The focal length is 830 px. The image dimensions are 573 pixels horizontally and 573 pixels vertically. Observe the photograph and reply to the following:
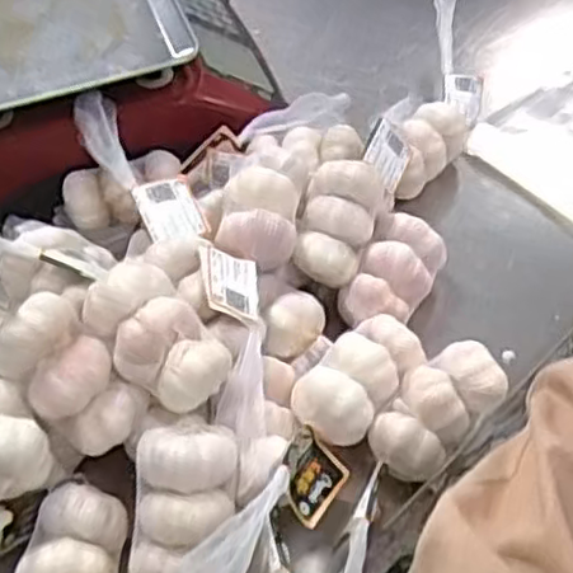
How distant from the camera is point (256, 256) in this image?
642 mm

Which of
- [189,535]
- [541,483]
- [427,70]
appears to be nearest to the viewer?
[541,483]

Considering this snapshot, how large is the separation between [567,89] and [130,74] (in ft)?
1.477

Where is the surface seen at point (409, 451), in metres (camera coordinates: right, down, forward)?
(0.085, 0.114, 0.578)

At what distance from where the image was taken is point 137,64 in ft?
2.489

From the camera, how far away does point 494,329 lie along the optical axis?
685 mm

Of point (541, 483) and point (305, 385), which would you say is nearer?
point (541, 483)

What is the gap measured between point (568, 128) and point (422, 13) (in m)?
0.280

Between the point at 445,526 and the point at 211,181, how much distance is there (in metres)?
0.479

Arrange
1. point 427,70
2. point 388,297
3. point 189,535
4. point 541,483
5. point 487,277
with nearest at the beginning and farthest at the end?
1. point 541,483
2. point 189,535
3. point 388,297
4. point 487,277
5. point 427,70

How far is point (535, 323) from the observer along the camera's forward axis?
691 mm

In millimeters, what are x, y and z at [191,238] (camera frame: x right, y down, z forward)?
(-72, -37, 636)

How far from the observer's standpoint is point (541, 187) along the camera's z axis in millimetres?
771

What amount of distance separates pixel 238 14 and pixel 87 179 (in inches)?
14.09

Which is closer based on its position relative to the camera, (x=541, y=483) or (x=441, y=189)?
(x=541, y=483)

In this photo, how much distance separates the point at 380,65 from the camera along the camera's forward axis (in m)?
0.932

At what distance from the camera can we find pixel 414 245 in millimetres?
680

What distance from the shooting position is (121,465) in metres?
0.619

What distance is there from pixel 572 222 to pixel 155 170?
38.5cm

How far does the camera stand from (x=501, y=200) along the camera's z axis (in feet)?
2.542

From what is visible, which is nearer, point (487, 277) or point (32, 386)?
point (32, 386)

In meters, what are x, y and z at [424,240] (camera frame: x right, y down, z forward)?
(0.116, -0.038, 0.687)

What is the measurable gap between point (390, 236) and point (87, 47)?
0.338 metres
